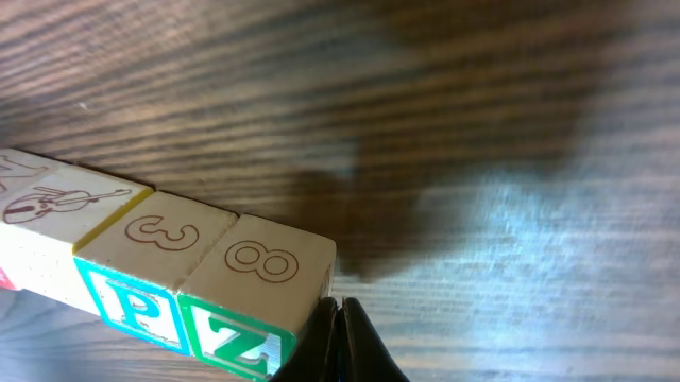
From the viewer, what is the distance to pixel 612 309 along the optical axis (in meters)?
0.082

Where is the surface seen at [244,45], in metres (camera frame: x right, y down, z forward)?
(-0.020, -0.031, 0.073)

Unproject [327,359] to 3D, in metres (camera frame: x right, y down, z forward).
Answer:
(-0.002, 0.031, 0.063)

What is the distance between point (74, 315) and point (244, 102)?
0.186 metres

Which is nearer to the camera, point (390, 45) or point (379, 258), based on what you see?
point (390, 45)

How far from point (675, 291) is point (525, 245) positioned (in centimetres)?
3.2

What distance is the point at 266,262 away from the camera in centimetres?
8.8

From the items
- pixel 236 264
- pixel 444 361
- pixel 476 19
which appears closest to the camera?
pixel 476 19

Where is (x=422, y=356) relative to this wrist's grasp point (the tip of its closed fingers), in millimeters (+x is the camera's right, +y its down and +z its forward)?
(29, 20, 19)

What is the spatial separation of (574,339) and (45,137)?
0.168 meters

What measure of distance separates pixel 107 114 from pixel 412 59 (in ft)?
0.279

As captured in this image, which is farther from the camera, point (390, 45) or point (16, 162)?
point (16, 162)

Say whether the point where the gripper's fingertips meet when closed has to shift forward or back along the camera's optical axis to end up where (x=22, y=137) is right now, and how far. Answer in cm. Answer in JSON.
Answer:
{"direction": "forward", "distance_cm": 1.9}

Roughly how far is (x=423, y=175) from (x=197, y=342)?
0.239 feet

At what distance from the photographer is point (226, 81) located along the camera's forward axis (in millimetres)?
79

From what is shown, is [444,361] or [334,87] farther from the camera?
[444,361]

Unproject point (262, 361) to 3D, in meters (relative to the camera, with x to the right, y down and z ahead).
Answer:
(-0.018, 0.043, 0.086)

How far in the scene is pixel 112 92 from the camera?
0.091 metres

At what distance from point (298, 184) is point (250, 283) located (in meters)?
0.027

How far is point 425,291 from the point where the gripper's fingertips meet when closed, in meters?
0.026

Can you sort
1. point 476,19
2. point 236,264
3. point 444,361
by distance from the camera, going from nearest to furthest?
point 476,19 < point 236,264 < point 444,361

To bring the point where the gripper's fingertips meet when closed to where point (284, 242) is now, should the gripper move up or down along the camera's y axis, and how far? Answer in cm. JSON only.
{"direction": "up", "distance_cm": 2.0}

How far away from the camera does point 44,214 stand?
9.4cm

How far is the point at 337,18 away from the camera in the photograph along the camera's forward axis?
0.065 m

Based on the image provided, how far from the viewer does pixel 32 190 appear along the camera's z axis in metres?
0.102

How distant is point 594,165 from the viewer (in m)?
0.065

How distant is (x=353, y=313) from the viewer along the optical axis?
3.17 inches
